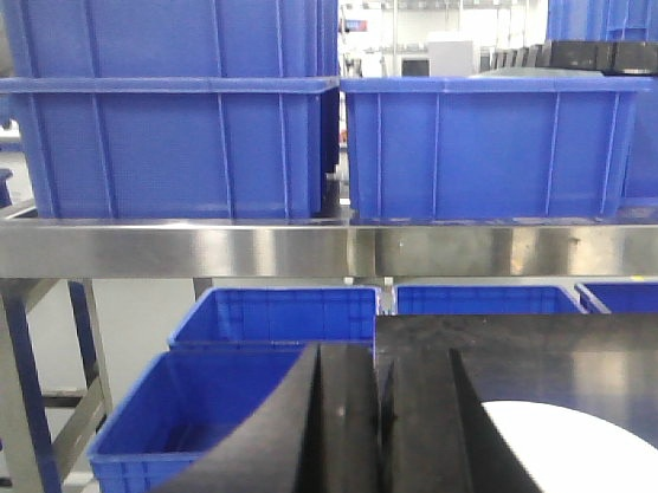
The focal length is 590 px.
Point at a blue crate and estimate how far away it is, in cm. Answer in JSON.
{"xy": [501, 147], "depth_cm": 68.1}
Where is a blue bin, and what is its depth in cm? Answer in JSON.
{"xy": [120, 148], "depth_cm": 66.7}
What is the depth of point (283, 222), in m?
0.67
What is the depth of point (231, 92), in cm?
64.4
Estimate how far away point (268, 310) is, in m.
1.45
